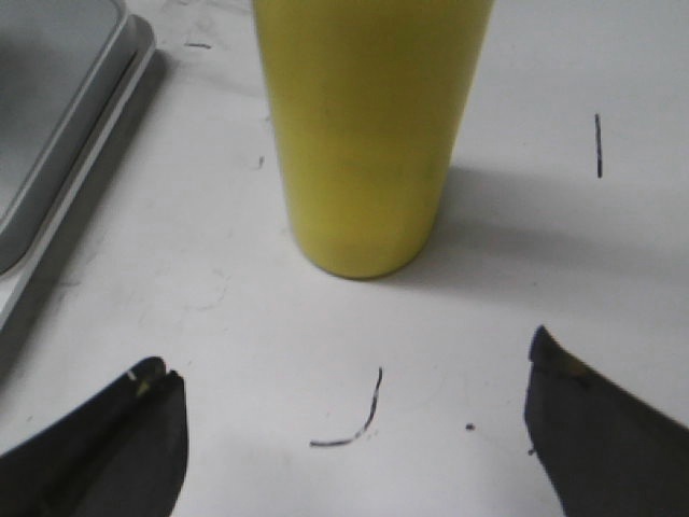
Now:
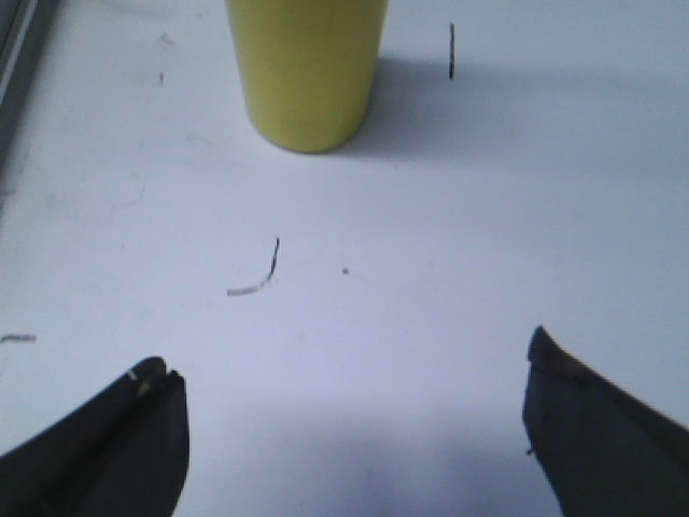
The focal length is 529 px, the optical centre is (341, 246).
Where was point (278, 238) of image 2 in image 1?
[381, 368]
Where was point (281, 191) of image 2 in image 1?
[389, 308]
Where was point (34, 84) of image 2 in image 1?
[125, 166]
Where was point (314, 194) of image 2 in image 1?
[431, 316]
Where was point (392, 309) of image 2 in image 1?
[537, 492]
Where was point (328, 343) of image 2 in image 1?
out of view
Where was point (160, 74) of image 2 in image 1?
[261, 164]
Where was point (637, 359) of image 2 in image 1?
out of view
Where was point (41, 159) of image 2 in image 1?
[115, 248]
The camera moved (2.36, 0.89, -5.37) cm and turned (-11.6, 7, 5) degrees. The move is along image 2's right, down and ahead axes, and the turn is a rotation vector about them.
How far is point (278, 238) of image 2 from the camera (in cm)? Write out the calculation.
In image 1: (381, 368)
Lens distortion: small
With the camera's turn undone = (381, 368) rotated by (11.6, -7, -5) degrees = (322, 258)
Shift in x = 322 - 278 = 44 px
Pixels from centre = 322 - 341 = -19 px
Depth = (focal length · move right - pixels from centre · move ahead) / shift = (529 · 2.36 - (-19) · (-5.37)) / 44 = (1248.44 - 102.03) / 44 = 1146.41 / 44 = 26.1 cm
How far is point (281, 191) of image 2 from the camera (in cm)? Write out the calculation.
In image 1: (389, 308)
Lens distortion: small
With the camera's turn undone = (389, 308) rotated by (11.6, -7, -5) degrees = (325, 199)
Shift in x = 325 - 281 = 44 px
Pixels from centre = 325 - 341 = -16 px
Depth = (focal length · move right - pixels from centre · move ahead) / shift = (529 · 2.36 - (-16) · (-5.37)) / 44 = (1248.44 - 85.92) / 44 = 1162.52 / 44 = 26.4 cm
